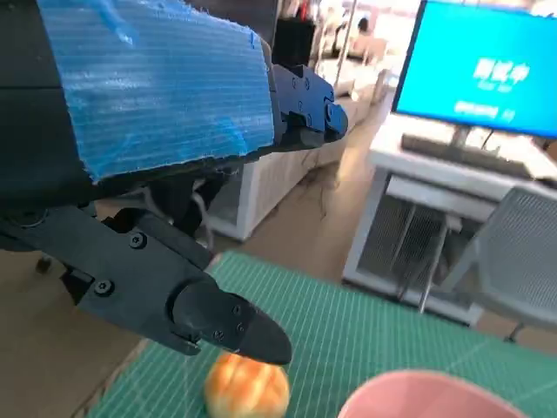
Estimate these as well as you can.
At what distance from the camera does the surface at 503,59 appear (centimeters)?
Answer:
100.4 cm
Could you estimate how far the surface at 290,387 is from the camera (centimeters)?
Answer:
35.3 cm
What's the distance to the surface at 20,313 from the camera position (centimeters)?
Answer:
126.7 cm
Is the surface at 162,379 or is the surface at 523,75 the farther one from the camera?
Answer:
the surface at 523,75
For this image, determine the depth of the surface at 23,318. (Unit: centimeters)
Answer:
125.0 cm
